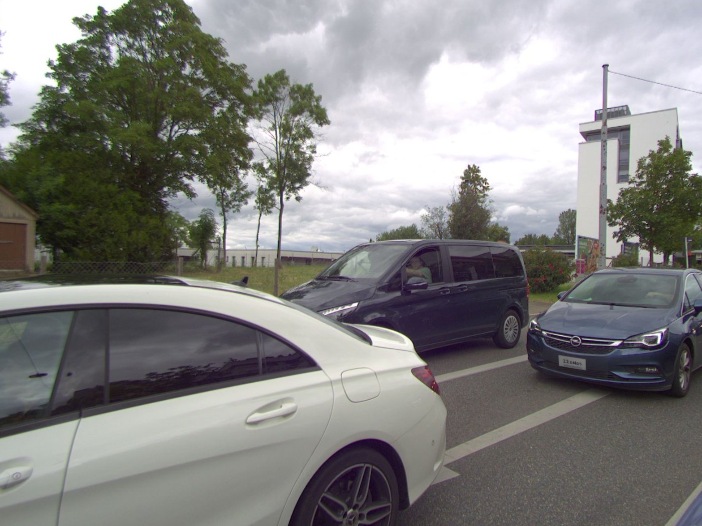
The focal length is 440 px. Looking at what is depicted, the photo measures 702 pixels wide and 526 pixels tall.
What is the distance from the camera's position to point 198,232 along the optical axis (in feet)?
89.7

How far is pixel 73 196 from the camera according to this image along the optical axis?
68.0 ft

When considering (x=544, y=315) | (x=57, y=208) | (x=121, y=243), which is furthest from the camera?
(x=121, y=243)

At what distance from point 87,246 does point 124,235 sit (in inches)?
64.6

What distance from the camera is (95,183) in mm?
21831

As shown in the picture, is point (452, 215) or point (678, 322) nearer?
point (678, 322)

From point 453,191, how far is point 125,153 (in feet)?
151

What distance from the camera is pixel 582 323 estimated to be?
5216mm

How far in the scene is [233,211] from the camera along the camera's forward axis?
131 ft

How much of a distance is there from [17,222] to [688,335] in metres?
24.0

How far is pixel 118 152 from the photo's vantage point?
71.5ft

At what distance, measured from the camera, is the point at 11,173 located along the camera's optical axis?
21.4m

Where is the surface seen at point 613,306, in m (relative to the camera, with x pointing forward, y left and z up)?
(5.42, -3.28, -0.53)

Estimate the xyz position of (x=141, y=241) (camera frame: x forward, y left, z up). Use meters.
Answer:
(22.72, 10.43, 1.06)

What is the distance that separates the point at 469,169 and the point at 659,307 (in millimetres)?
61912

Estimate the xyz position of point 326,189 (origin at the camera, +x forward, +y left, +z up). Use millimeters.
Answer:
(34398, 1815, 5488)

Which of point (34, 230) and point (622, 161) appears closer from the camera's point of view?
point (34, 230)

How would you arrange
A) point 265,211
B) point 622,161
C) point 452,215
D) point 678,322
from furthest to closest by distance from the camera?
1. point 622,161
2. point 452,215
3. point 265,211
4. point 678,322

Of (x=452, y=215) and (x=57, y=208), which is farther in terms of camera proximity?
(x=452, y=215)

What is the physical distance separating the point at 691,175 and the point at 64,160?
32.9 metres

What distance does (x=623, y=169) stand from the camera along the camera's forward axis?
6991 centimetres

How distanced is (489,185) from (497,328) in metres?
62.9

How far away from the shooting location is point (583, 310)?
547 cm
